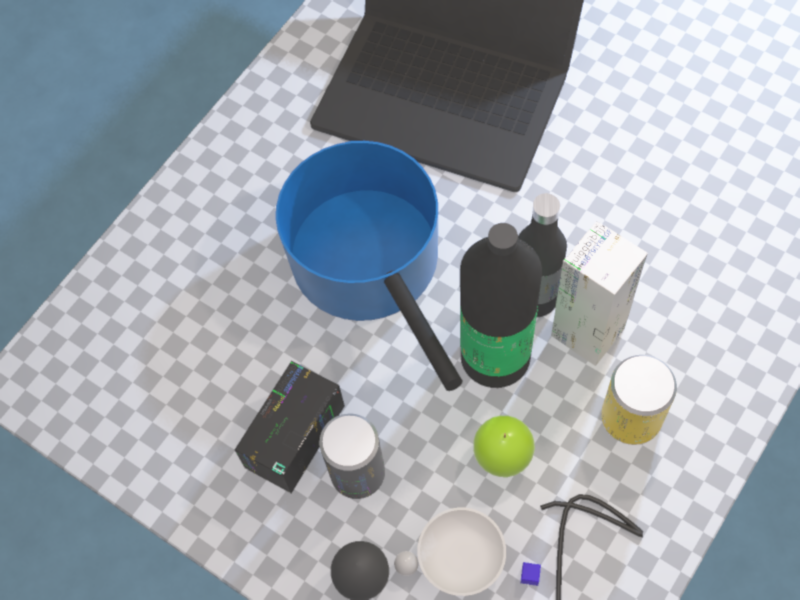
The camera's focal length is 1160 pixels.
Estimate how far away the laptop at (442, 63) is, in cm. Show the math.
Real size ≈ 30.5 cm
Endpoints: (354, 35), (557, 99)
Size in the image = sqrt((557 - 354)^2 + (99 - 35)^2) = 213 px
Distance = focal length * real size / size in the image = 1160 * 30.5 / 213 = 166.1 cm
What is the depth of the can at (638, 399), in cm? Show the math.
Real size ≈ 7.1 cm
Endpoints: (607, 389), (668, 409)
Size in the image = sqrt((668 - 607)^2 + (409 - 389)^2) = 64 px
Distance = focal length * real size / size in the image = 1160 * 7.1 / 64 = 128.7 cm
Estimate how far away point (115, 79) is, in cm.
241.1
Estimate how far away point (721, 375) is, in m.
1.425
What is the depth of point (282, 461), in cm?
133.0
